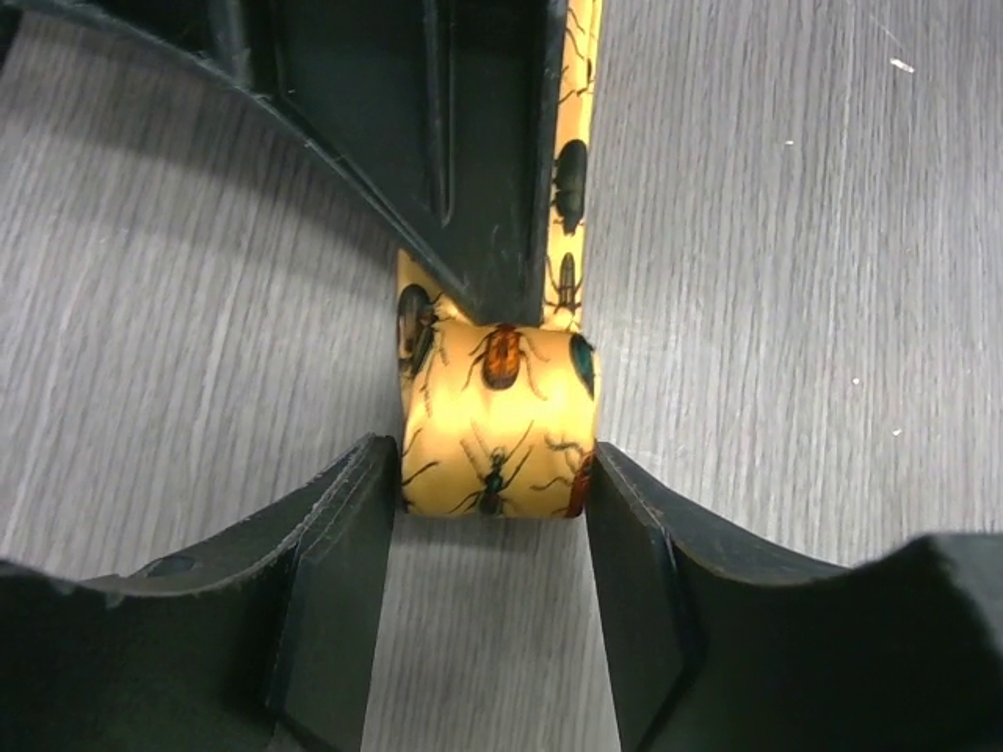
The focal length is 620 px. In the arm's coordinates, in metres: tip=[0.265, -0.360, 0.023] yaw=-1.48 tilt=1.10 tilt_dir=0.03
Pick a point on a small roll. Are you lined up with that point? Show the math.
Small roll: pixel (499, 415)
Going straight down, the gripper lands at: (489, 454)
Error right in the image ≈ -0.002 m
Error up in the image ≈ 0.003 m
Image right, in the arm's axes = (cos(yaw), sin(yaw)) = (cos(-1.48), sin(-1.48)) = (0.091, -0.996)
Image up, in the arm's axes = (-sin(yaw), cos(yaw)) = (0.996, 0.091)
Move = error right · image right + error up · image up = -0.002 · (0.091, -0.996) + 0.003 · (0.996, 0.091) = (0.003, 0.002) m
Target = tip + move = (0.265, -0.360) + (0.003, 0.002) = (0.268, -0.358) m
Distance to move = √(0.003² + 0.002²) = 0.004 m
Lined up (within 0.02 m)? 0.004 < 0.02, so yes
